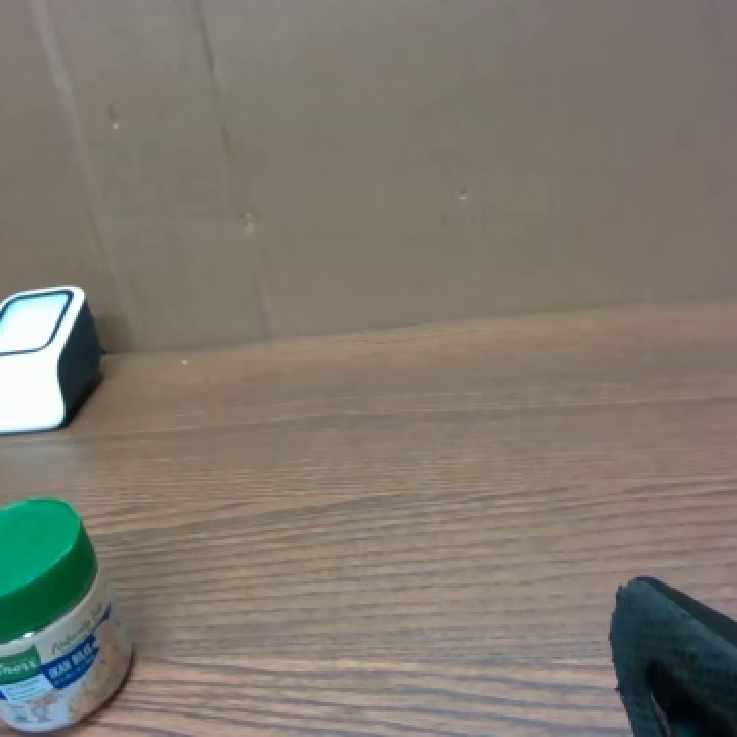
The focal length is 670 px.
> With the jar fixed, is moving the gripper to the right what it would take to align them?
no
> Would you say the gripper sits to the left of the green lid?
no
> gripper needs to close in on the jar — up or down in the frame?
down
